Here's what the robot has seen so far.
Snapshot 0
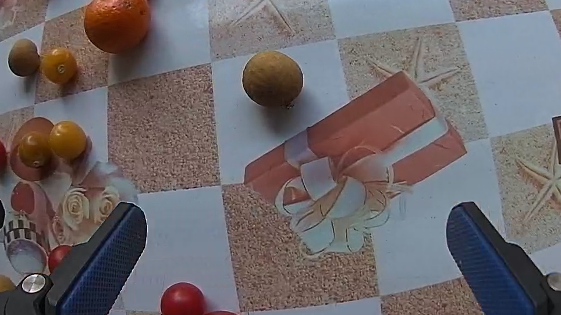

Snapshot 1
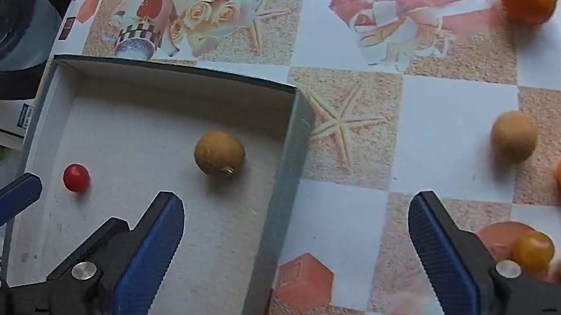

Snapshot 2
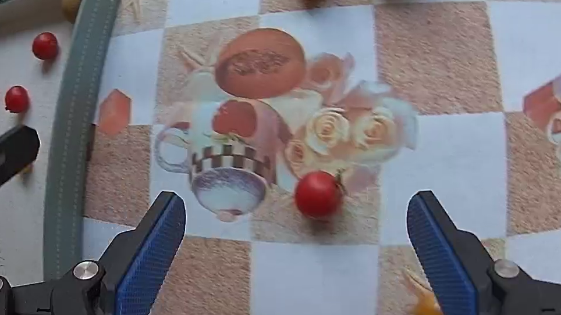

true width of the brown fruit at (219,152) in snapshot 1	2.8 cm
